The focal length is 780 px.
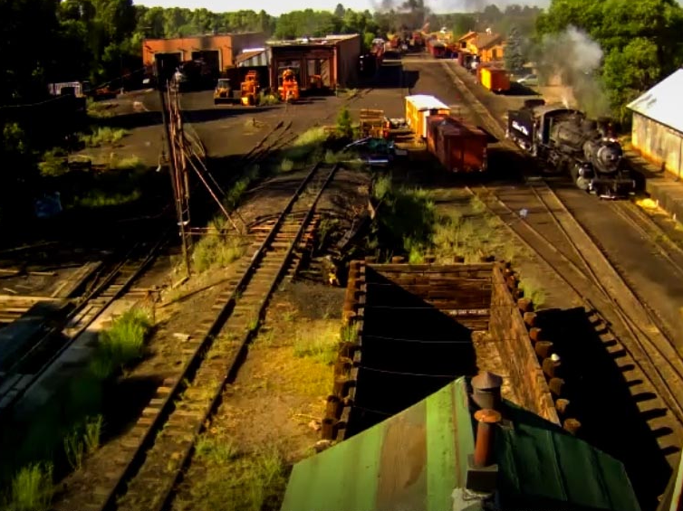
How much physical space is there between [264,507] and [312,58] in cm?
4856

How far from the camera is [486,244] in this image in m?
19.8

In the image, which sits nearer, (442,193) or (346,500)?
(346,500)

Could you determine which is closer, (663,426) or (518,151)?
(663,426)

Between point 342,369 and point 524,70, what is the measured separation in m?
58.9

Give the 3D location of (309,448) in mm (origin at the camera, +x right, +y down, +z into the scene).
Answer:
(-385, 2311, 9348)

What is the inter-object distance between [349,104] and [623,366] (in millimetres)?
35700

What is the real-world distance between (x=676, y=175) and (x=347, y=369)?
65.6 ft

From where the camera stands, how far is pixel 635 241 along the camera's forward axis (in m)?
20.0

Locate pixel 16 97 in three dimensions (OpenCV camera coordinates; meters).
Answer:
(-9.78, -4.78, 23.44)

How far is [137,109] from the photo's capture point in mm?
47395

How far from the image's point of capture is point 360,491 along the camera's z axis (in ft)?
14.1

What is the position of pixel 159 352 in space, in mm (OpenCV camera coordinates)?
(-3038, 1621, 13044)

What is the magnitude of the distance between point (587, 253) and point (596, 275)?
1.61m

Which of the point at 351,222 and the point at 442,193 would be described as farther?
the point at 442,193

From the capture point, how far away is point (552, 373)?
9.89 metres

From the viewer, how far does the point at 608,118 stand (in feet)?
118

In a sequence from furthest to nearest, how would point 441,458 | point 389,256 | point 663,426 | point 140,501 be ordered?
point 389,256 > point 663,426 > point 140,501 > point 441,458

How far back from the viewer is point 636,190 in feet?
81.9

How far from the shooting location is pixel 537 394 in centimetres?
959

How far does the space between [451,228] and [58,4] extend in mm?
15065

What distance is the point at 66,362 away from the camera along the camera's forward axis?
1375cm

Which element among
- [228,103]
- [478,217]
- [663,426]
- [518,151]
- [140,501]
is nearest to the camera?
[140,501]
